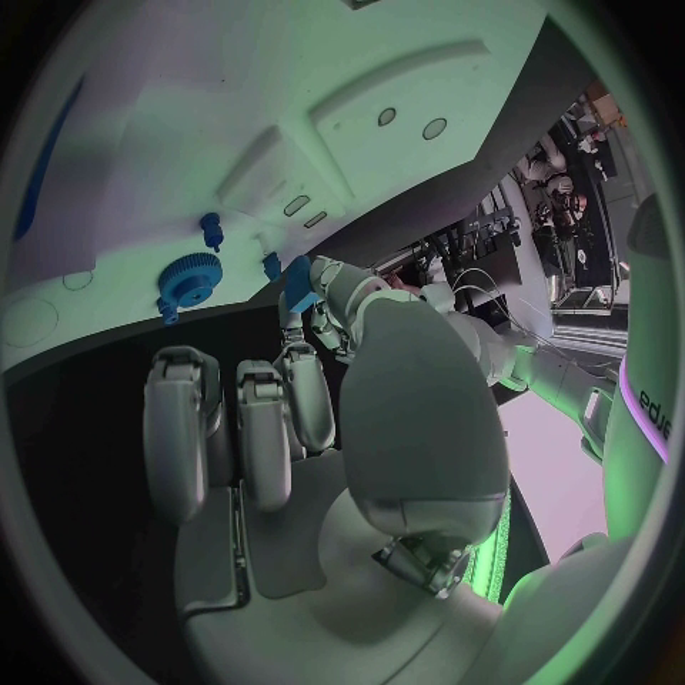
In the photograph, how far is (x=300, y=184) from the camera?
0.116m

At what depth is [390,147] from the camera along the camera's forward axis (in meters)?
0.110

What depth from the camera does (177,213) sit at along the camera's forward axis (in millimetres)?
83

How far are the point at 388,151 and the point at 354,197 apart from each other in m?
0.058

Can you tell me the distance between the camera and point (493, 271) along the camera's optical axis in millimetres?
1005

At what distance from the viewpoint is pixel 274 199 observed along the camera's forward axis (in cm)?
11.7

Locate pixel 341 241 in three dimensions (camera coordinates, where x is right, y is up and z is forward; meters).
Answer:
(0.007, 0.129, 0.293)

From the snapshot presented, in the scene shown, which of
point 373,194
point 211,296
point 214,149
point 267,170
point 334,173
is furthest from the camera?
point 211,296

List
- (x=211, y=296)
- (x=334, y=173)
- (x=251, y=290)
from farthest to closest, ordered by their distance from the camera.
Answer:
(x=251, y=290), (x=211, y=296), (x=334, y=173)

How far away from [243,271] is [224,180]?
0.440 feet

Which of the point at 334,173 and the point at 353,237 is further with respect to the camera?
the point at 353,237

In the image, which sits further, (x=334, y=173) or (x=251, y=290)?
(x=251, y=290)

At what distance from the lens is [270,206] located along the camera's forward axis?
4.76 inches

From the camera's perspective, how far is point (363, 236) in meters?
0.308

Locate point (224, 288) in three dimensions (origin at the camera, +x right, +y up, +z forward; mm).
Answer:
(-148, 56, 223)

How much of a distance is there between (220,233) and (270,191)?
0.041 metres

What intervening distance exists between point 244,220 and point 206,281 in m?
0.057

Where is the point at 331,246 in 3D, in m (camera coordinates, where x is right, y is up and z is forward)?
(-0.009, 0.121, 0.287)

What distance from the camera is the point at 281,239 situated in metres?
0.189

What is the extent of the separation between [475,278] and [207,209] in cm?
143.4

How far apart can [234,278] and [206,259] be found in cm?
8.2

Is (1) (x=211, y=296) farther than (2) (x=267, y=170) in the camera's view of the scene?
Yes

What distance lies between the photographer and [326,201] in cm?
15.1
